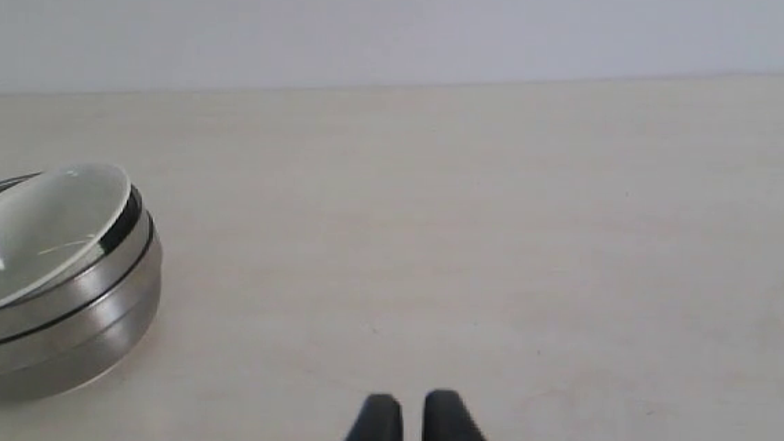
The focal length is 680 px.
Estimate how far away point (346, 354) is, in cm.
37.7
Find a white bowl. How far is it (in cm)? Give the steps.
Position in the image: (51, 226)
Opposite edges: (68, 167), (68, 390)
Span in pixels = 390 − 167 = 223 px
Physical span ≈ 13.2 cm
Distance from the camera = focal length × physical span / span in pixels = 680 × 13.2 / 223 = 40.3 cm
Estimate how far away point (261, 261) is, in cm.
45.6
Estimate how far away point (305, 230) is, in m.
0.483
